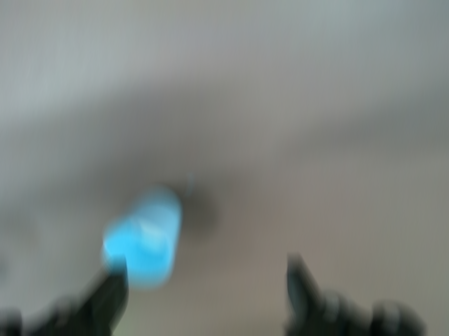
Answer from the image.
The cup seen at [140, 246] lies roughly 17.6 centimetres from the fingertips.
